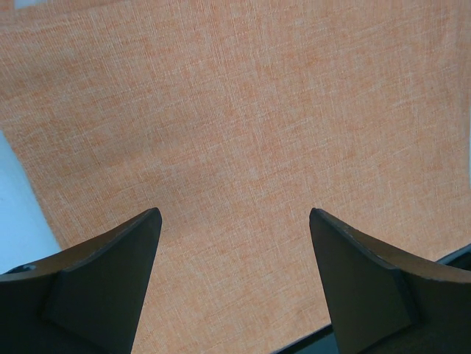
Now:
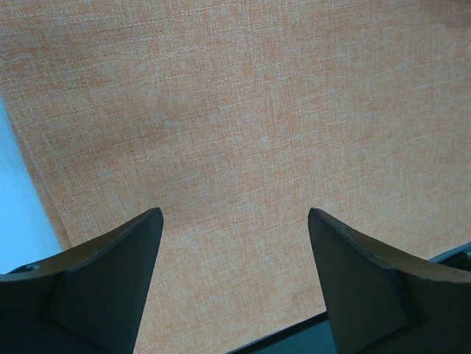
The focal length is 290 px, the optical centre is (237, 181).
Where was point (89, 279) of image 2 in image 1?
on the gripper
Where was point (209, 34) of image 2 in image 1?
[191, 87]
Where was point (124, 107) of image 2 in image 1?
[124, 159]
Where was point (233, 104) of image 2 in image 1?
[220, 143]
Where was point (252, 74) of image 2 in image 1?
[233, 115]
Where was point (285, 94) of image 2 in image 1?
[266, 128]
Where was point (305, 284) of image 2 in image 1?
[307, 298]
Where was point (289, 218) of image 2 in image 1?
[285, 238]
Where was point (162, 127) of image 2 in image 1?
[158, 171]
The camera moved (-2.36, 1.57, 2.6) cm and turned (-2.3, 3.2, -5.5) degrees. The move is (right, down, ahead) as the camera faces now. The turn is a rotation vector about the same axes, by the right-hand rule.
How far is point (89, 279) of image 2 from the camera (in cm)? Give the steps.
Match in image 1: it moves with the camera, so can't triangulate
Depth ≈ 7.8 cm
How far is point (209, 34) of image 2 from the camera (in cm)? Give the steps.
Match in image 1: (191, 87)
Lens distortion: small
Corrected for the turn = (191, 87) rotated by (2.3, -3.2, 5.5) degrees = (184, 68)
Parallax in y = 68 - 34 = 34 px
Pixels from centre = 68 - 181 = -113 px
Depth = (focal length * move down - pixels from centre * move ahead) / parallax = (290 * 1.57 - (-113) * 2.6) / 34 = (455.3 - (-293.8)) / 34 = 749.1 / 34 = 22.0 cm
